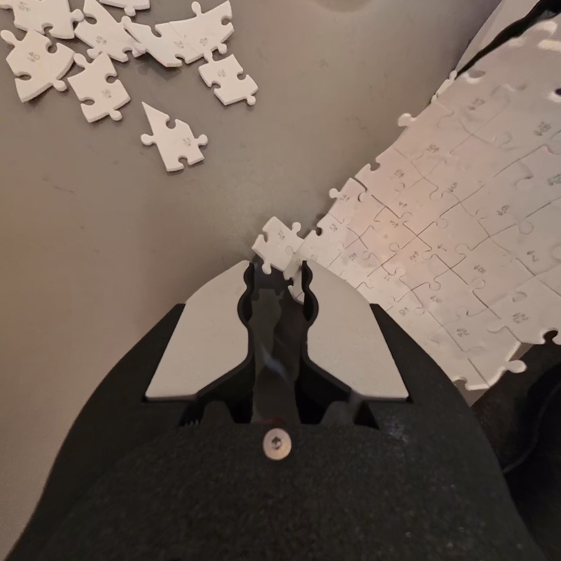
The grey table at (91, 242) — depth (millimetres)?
About 127 mm
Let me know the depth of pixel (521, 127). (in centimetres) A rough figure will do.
About 9 cm
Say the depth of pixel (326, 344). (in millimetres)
About 76 mm
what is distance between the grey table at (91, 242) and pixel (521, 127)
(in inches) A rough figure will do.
About 8 in
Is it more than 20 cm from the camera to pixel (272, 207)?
Nope
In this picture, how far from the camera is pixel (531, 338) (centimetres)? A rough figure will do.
About 10 cm
